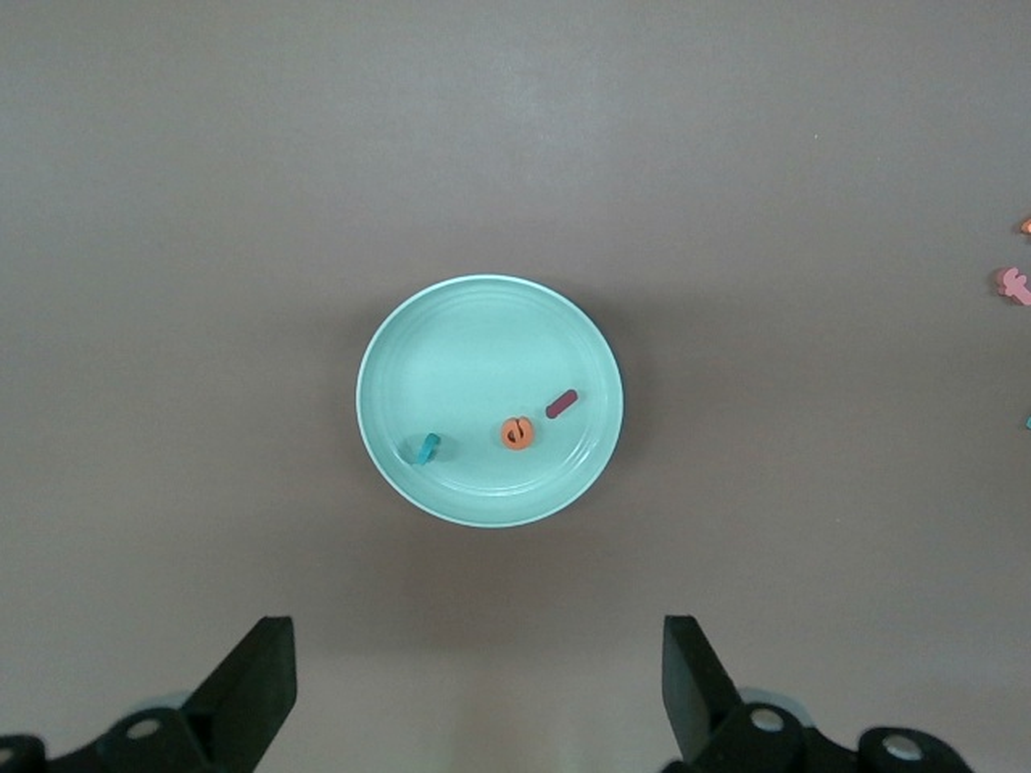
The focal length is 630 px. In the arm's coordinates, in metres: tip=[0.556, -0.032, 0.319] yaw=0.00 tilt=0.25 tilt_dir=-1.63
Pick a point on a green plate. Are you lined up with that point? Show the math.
Green plate: at (477, 353)
Where the gripper would land: (511, 335)
Offset right in the picture ≈ -0.025 m
Offset up in the picture ≈ -0.014 m
Picture right, in the arm's axes = (cos(yaw), sin(yaw)) = (cos(0.00), sin(0.00)) = (1.000, 0.000)
Picture up, in the arm's axes = (-sin(yaw), cos(yaw)) = (0.000, 1.000)
Move = offset right × picture right + offset up × picture up = -0.025 × (1.000, 0.000) + (-0.014) × (0.000, 1.000) = (-0.025, -0.014) m
Target = tip + move = (0.556, -0.032) + (-0.025, -0.014) = (0.531, -0.046) m
Distance to move = √((-0.025)² + (-0.014)²) = 0.029 m
Lined up (within 0.02 m)? 0.029 ≥ 0.02, so no
